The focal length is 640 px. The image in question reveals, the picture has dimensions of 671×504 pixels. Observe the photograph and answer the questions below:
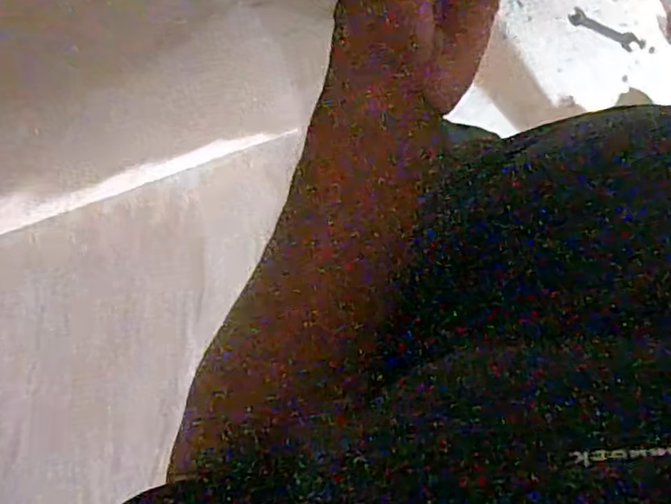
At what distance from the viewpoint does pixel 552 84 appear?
128.2 centimetres

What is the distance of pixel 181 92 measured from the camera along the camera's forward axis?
0.665m

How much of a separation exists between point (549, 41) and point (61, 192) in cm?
105.1

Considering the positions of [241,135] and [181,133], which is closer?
[181,133]

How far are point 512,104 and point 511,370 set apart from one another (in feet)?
3.457

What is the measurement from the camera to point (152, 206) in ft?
2.341

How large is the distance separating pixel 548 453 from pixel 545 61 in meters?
1.090

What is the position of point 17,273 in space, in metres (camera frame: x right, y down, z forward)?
(-0.228, 0.012, 0.494)

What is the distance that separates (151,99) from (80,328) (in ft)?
0.788

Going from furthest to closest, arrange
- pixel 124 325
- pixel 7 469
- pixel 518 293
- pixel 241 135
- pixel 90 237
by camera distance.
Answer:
pixel 241 135, pixel 90 237, pixel 124 325, pixel 7 469, pixel 518 293

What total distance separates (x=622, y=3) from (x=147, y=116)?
1.019m

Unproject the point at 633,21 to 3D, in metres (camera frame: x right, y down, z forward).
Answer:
(0.602, -0.468, 1.213)

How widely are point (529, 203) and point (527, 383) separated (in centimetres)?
10.3

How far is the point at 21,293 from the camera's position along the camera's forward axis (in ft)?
1.576

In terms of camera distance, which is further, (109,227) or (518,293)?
(109,227)

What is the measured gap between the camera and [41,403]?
446 millimetres

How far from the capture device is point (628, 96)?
4.134 feet

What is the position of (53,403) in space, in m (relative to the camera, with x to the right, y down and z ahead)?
(-0.182, 0.096, 0.453)

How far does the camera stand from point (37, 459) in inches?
17.03

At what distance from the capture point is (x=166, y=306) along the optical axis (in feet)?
1.985

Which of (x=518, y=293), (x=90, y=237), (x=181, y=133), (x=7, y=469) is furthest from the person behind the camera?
(x=181, y=133)

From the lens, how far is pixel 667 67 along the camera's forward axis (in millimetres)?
1221

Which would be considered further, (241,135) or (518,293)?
(241,135)
